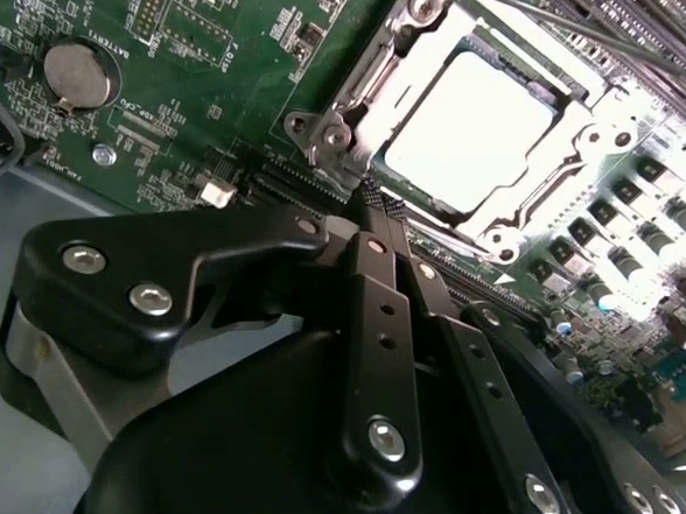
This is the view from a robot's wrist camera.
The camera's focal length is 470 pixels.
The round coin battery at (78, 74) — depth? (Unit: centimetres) The range from the camera to the round coin battery at (78, 74) is 13.9 centimetres.
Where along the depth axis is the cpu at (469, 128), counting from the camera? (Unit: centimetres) The photo places the cpu at (469, 128) at a depth of 14.6 centimetres.
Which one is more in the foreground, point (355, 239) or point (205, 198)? Of point (205, 198) and point (355, 239), the one nearer the lens is point (355, 239).
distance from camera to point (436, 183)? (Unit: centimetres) The z-distance from the camera to point (436, 183) is 15.6 centimetres.
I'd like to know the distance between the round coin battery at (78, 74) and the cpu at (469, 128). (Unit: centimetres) The distance separating the round coin battery at (78, 74) and the cpu at (469, 128) is roughly 12.3 centimetres.
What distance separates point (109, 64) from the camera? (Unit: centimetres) From the viewpoint of this photo, point (109, 64) is 14.1 centimetres away.
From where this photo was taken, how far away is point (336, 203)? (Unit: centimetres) The depth of point (336, 203) is 16.9 centimetres.
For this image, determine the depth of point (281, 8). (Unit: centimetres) The camera is separated from point (281, 8) by 13.4 centimetres.
